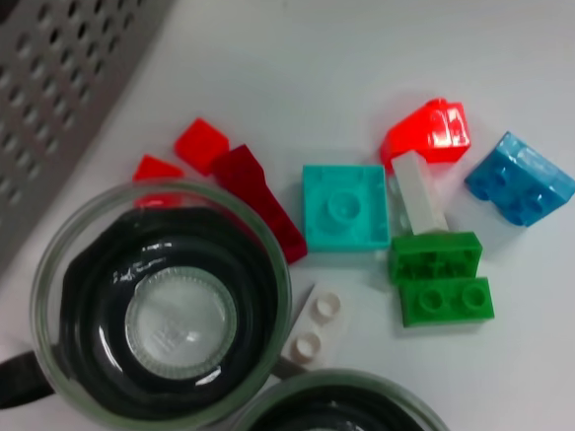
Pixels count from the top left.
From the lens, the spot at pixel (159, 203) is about 20.7 cm away.
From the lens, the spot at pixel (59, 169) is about 21.0 cm away.
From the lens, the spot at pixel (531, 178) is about 21.2 cm away.
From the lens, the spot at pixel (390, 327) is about 22.3 cm away.
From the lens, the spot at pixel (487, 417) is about 21.6 cm away.
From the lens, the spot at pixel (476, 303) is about 21.8 cm away.
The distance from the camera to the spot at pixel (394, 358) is 22.0 cm.
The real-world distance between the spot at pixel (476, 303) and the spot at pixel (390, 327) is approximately 3.2 cm.
